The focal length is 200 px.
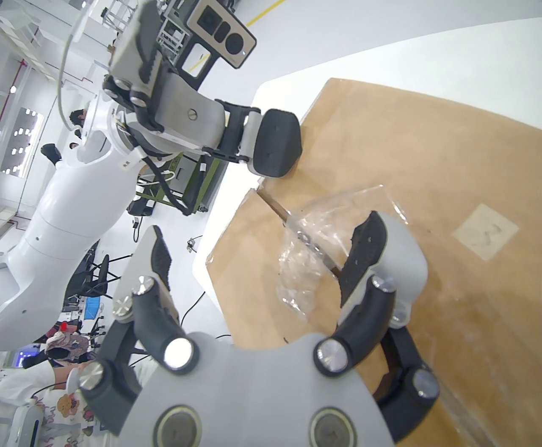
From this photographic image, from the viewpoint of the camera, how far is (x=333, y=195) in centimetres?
14.0

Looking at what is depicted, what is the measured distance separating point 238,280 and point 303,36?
6.934 ft

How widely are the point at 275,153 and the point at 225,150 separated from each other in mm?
43

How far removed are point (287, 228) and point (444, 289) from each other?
0.343 ft

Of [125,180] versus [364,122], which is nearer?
[364,122]

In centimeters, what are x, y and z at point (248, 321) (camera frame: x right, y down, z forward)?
(-1.0, 9.4, 17.4)

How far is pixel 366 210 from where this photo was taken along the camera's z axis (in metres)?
0.121

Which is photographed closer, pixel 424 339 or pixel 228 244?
pixel 424 339

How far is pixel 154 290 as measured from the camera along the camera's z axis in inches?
3.05

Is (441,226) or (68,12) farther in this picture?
(68,12)

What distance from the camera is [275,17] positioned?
2.013 metres

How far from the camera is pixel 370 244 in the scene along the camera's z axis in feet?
0.280

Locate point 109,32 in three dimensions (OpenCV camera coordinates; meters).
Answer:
(-3.391, -4.127, 4.175)

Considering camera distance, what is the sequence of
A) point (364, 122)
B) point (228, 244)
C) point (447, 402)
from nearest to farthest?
point (447, 402)
point (364, 122)
point (228, 244)

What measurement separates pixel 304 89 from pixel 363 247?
43.4cm

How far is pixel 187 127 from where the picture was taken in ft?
0.504

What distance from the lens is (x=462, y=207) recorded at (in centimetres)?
8.7

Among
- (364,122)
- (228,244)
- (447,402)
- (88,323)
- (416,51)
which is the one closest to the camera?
(447,402)

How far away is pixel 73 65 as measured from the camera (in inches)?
168.99

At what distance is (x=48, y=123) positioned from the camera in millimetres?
4351

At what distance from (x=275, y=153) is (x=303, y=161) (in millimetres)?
25

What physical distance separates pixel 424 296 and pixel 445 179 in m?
0.060

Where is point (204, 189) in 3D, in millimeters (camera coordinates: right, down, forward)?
(-492, -212, 1771)
